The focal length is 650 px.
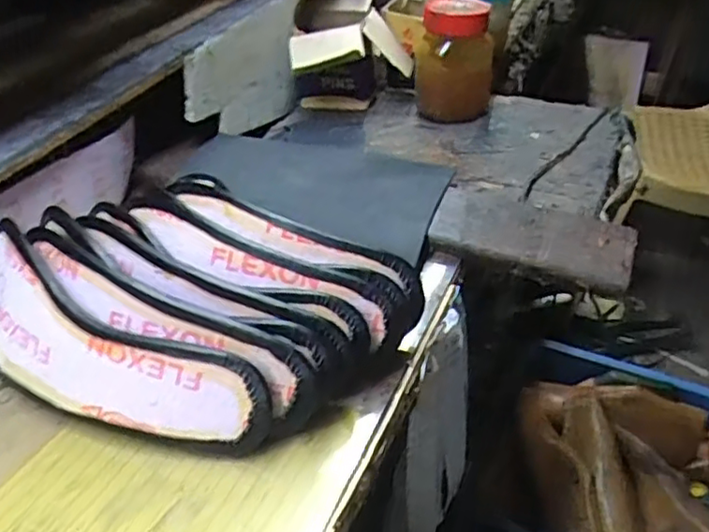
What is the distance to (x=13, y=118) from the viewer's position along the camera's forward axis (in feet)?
1.646

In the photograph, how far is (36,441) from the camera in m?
0.374

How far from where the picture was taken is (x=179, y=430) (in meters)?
0.358

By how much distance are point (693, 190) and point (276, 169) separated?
0.925 m

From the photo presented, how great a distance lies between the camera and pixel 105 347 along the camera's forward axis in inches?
14.13

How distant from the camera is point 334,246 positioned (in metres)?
0.415

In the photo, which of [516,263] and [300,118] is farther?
[300,118]

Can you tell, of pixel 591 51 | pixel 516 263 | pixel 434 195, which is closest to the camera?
pixel 516 263

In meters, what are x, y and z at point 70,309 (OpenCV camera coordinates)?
(-0.156, 0.024, 0.366)

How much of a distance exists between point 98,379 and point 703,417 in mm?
961

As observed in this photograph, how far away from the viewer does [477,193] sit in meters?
0.597

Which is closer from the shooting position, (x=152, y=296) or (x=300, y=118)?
(x=152, y=296)

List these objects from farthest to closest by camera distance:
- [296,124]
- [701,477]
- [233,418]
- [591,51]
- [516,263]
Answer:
1. [591,51]
2. [701,477]
3. [296,124]
4. [516,263]
5. [233,418]

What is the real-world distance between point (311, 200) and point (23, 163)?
22.7 centimetres

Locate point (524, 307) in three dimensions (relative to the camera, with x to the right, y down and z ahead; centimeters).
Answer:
(28.5, 7.0, 108.4)

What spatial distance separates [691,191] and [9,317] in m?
1.172

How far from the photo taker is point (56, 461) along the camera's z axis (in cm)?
36.3

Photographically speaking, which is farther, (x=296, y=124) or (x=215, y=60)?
(x=296, y=124)

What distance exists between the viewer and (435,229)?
0.525m

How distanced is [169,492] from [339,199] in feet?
0.986

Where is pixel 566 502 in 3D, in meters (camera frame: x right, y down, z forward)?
(0.282, 0.315, 0.860)

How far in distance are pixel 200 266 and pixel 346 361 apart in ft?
0.356

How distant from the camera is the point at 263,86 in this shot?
2.279 feet
